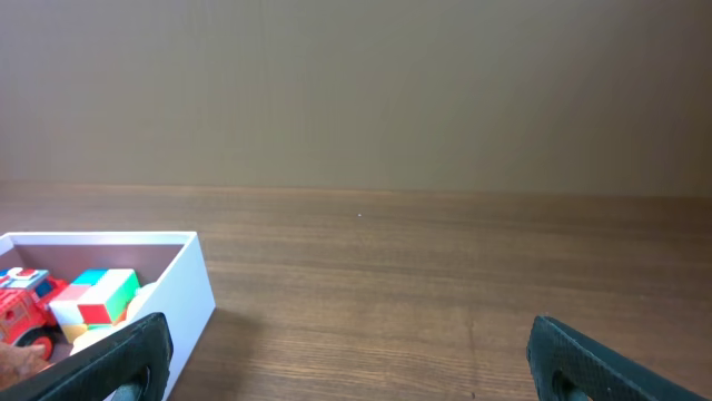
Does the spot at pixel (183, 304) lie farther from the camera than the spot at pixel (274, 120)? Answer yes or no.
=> No
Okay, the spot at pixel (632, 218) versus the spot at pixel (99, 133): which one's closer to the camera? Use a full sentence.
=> Between the spot at pixel (99, 133) and the spot at pixel (632, 218), the nearer to the camera turns out to be the spot at pixel (632, 218).
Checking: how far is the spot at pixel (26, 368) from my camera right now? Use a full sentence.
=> The distance between the lens and the spot at pixel (26, 368) is 9.8 inches.
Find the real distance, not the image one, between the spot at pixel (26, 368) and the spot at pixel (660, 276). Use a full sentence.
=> The straight-line distance between the spot at pixel (26, 368) and the spot at pixel (660, 276) is 23.4 inches.
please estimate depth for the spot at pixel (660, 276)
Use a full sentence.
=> The scene depth at the spot at pixel (660, 276) is 15.9 inches.
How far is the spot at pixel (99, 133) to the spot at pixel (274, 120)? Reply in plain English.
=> Straight-line distance, the spot at pixel (99, 133) to the spot at pixel (274, 120): 13.3 inches.
